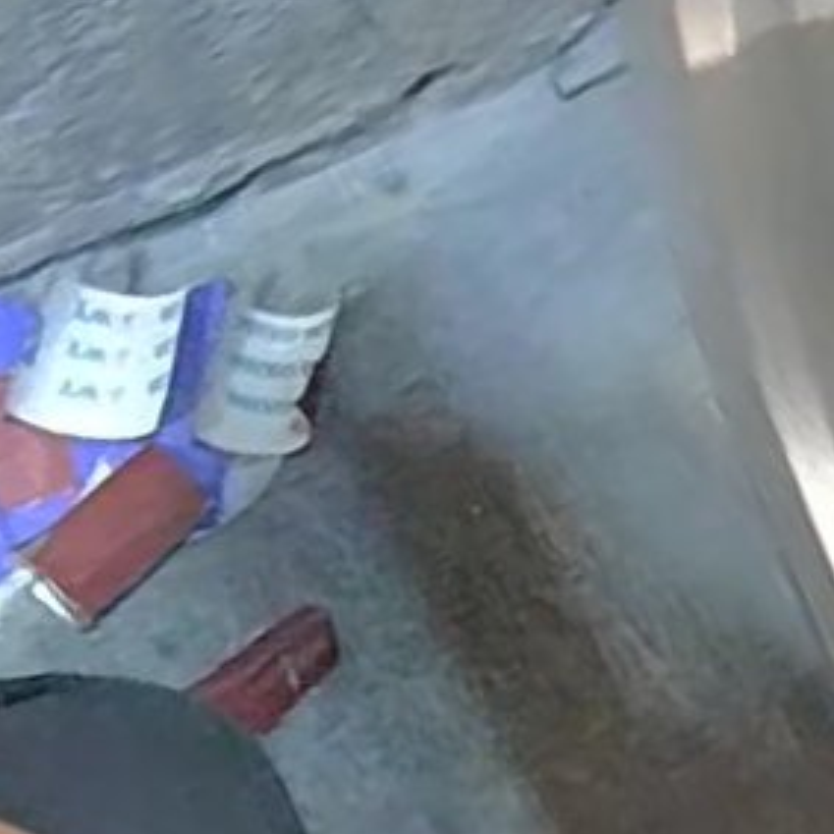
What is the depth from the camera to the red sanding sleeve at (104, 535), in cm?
91.8
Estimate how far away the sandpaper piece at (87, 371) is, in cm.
96.3
